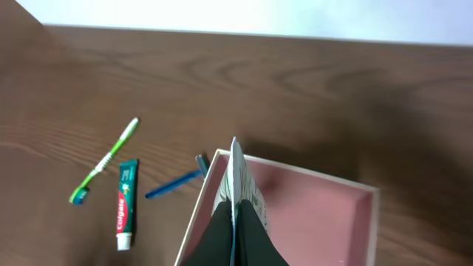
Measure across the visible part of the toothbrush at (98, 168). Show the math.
Actual span ~ 18.4 cm
Edge pixels: (73, 203), (135, 117)
Span in pixels = sqrt((135 - 73)**2 + (203 - 117)**2) = 106 px
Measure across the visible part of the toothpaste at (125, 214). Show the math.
Actual span ~ 14.5 cm
Edge pixels: (123, 250), (128, 161)
Span in pixels = sqrt((128 - 123)**2 + (250 - 161)**2) = 89 px
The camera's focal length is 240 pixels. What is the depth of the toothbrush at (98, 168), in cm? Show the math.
Distance = focal length * actual span / span in pixels = 240 * 18.4 / 106 = 41.7 cm
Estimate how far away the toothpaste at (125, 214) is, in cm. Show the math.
Distance = focal length * actual span / span in pixels = 240 * 14.5 / 89 = 39.1 cm
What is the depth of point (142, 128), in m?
0.463
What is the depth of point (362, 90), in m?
0.403
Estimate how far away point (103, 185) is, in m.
0.427
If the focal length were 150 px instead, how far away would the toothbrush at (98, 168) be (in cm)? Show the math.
Distance = focal length * actual span / span in pixels = 150 * 18.4 / 106 = 26.0 cm
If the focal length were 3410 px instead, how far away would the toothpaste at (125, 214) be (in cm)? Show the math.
Distance = focal length * actual span / span in pixels = 3410 * 14.5 / 89 = 555.6 cm
